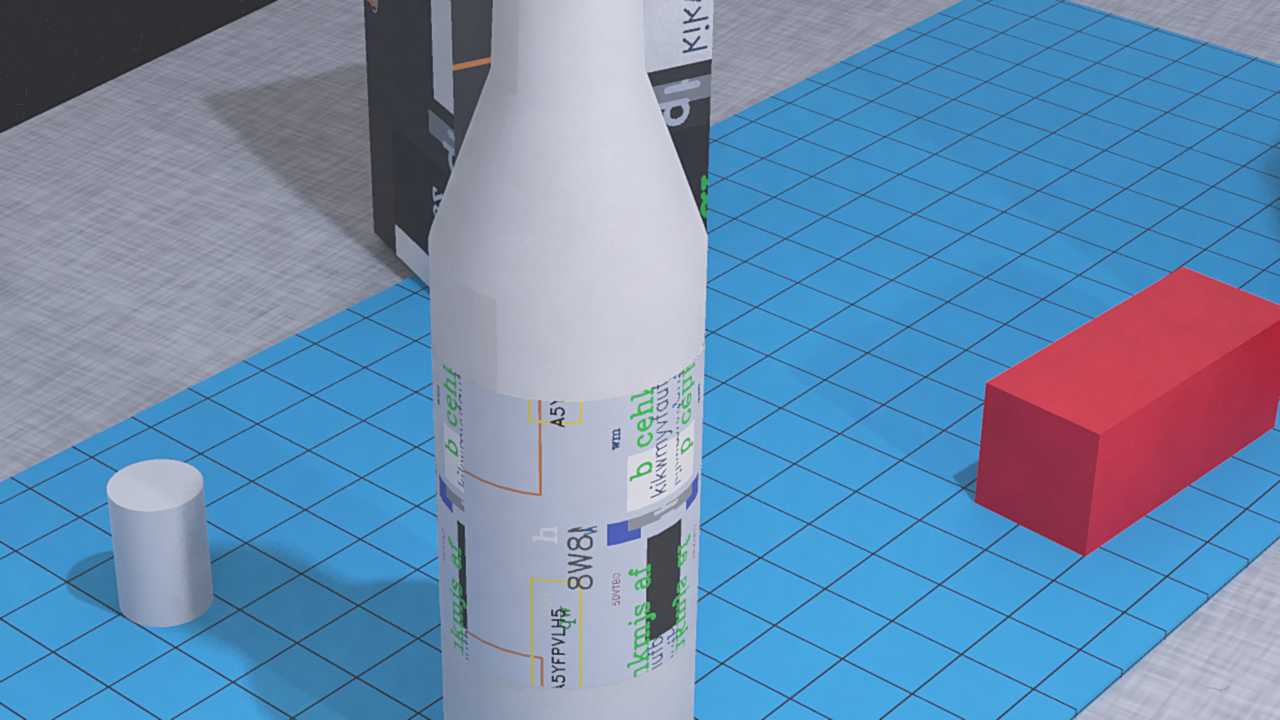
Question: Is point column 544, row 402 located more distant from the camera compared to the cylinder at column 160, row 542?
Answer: nope

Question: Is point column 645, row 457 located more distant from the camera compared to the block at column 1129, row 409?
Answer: nope

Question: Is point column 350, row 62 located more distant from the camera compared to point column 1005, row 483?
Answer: yep

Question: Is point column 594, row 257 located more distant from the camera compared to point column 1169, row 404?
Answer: nope

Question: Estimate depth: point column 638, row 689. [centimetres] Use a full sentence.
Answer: In camera coordinates, point column 638, row 689 has a depth of 57.7cm.

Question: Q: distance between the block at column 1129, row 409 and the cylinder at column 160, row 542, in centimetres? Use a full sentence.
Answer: The Euclidean distance from the block at column 1129, row 409 to the cylinder at column 160, row 542 measures 25.6cm.

